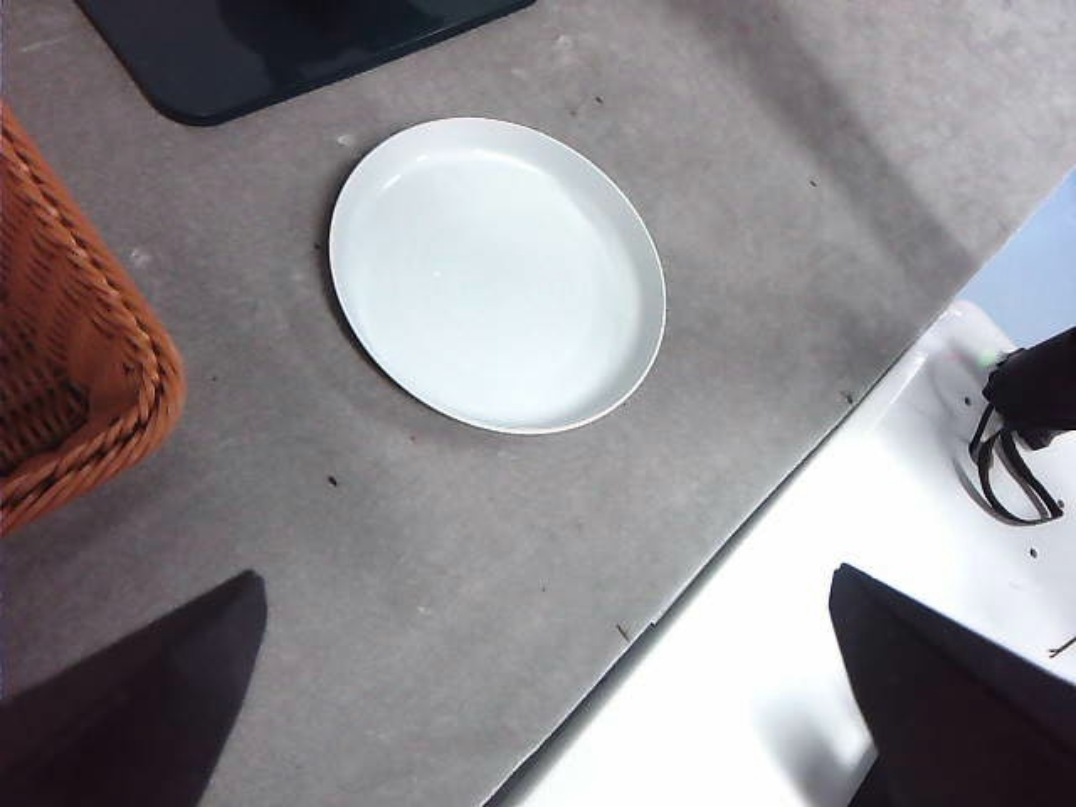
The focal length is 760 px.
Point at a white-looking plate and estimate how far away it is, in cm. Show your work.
Position in the image: (498, 278)
Opposite edges: (350, 177), (645, 374)
Size in the image = √((645 - 350)² + (374 - 177)²) = 355 px
Physical size ≈ 19.0 cm
Depth = focal length · physical size / size in the image = 760 · 19.0 / 355 = 40.7 cm
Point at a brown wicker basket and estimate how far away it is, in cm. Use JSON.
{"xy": [91, 370], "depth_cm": 30.8}
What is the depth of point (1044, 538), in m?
0.51
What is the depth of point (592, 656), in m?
0.37
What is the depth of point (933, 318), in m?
0.55
